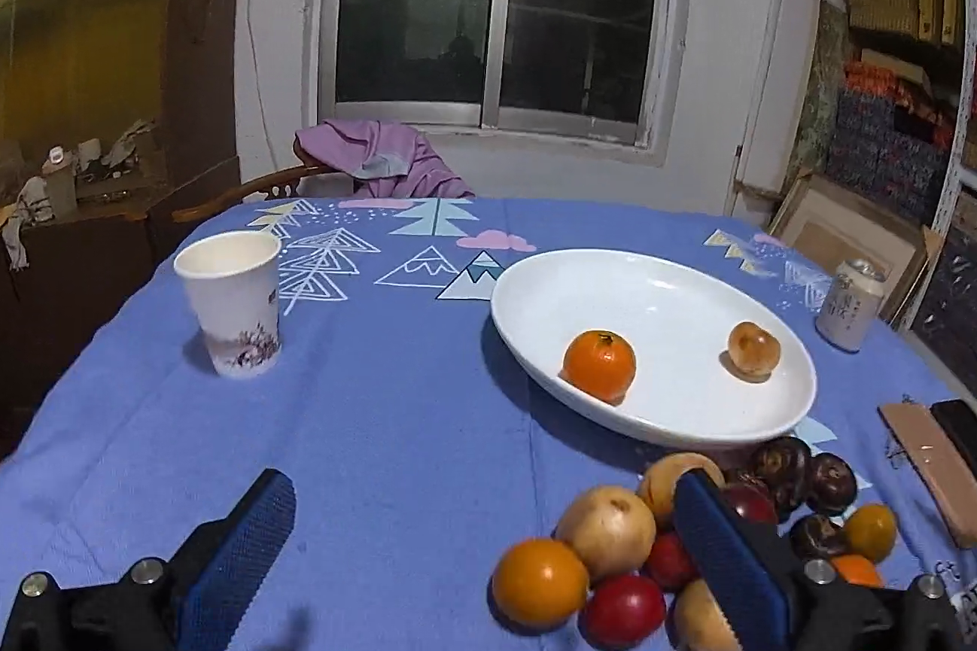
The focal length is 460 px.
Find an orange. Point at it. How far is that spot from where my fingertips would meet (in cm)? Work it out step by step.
Where the fingertips would meet: pixel (482, 466), depth ~ 13.1 cm
Orange: pixel (600, 363), depth ~ 26.5 cm
Forward = object depth - fingertip depth = 26.5 - 13.1 = 13.4 cm
Right of the fingertips ~ 6.9 cm
Down from the fingertips ~ -2.4 cm
Total distance = sqrt(forward**2 + right**2 + down**2) = sqrt(13.4**2 + 6.9**2 + (-2.4)**2) = 15.3 cm
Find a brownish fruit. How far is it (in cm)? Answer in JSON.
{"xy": [754, 348], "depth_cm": 30.5}
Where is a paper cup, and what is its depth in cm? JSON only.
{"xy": [231, 302], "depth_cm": 25.2}
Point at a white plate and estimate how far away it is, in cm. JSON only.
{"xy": [679, 287], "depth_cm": 41.7}
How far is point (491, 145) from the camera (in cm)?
135.0
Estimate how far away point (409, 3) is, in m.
1.175
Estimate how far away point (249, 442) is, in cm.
24.0
